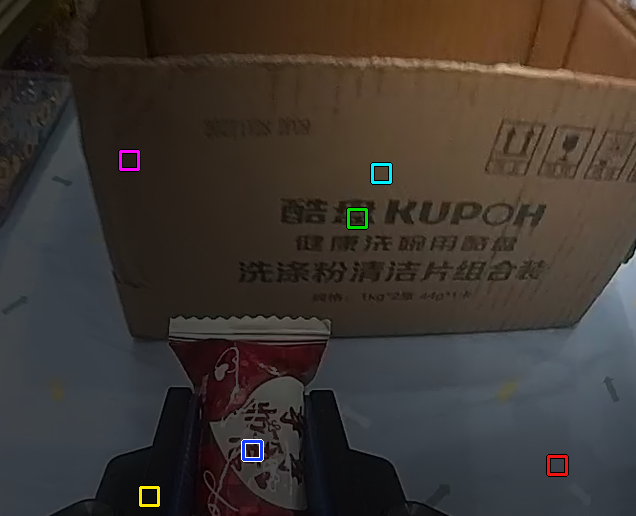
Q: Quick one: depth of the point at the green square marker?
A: 215 mm.
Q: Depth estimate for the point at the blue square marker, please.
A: 102 mm or so.
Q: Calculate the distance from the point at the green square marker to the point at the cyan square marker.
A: Just about 23 mm.
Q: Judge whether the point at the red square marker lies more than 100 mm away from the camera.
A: yep
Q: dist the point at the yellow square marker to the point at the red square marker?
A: About 222 mm, straight-line.
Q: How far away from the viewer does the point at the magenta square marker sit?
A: About 184 mm from the camera.
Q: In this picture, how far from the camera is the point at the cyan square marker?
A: Maybe 198 mm.
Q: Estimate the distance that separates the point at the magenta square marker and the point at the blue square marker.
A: My estimate is 117 mm.
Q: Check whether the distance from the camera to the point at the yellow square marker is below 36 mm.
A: nope
